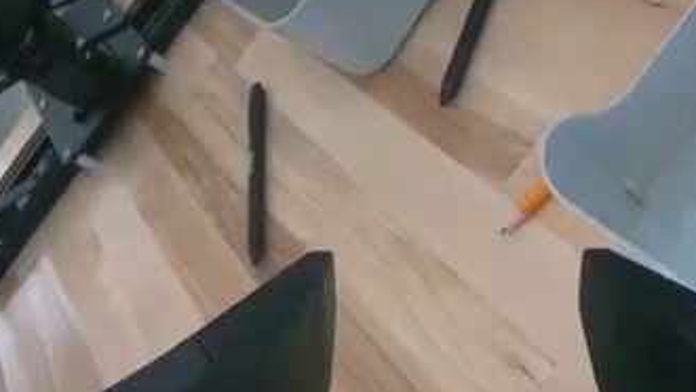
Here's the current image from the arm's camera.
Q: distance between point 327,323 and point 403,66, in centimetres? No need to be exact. 33 centimetres
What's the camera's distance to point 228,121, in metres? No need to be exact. 0.51 metres
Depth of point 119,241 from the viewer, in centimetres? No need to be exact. 54 centimetres
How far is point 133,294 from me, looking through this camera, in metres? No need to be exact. 0.50 metres
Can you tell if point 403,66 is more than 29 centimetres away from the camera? yes
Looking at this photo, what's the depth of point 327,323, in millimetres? 97 millimetres
